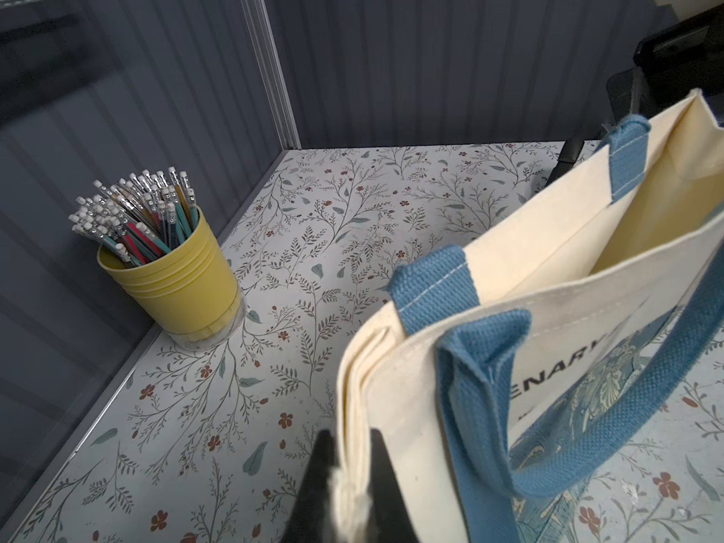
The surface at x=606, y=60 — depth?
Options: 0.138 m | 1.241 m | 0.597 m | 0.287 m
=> 0.597 m
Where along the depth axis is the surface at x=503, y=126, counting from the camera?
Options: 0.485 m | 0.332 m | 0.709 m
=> 0.709 m
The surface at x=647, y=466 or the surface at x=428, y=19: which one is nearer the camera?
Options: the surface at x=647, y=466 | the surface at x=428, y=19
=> the surface at x=647, y=466
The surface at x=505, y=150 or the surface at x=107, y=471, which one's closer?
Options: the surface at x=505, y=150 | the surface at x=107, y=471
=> the surface at x=107, y=471
